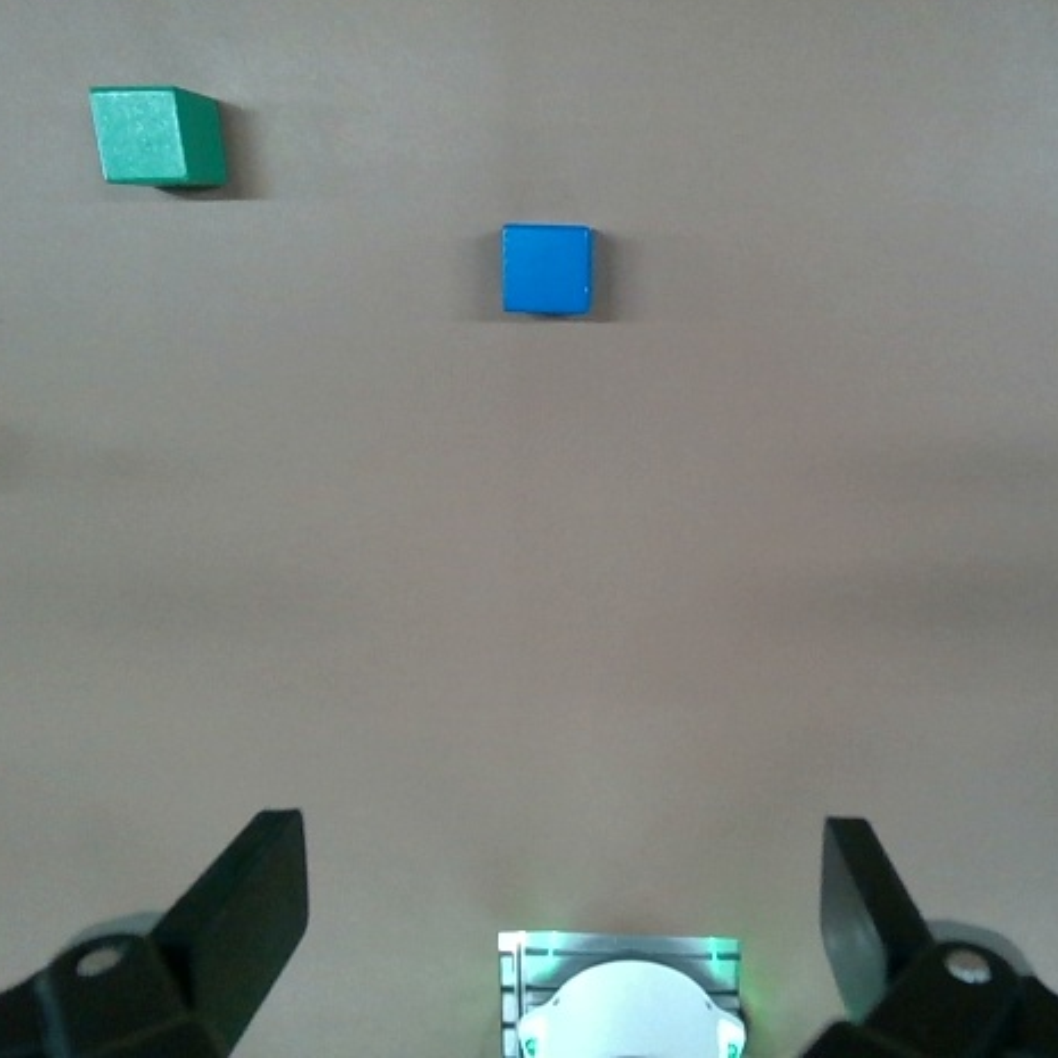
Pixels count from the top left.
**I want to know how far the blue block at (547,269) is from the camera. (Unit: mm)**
512 mm

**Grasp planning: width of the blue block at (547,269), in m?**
0.054 m

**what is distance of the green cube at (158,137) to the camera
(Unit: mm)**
489 mm

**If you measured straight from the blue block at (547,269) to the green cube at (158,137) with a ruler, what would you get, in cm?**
22.8 cm

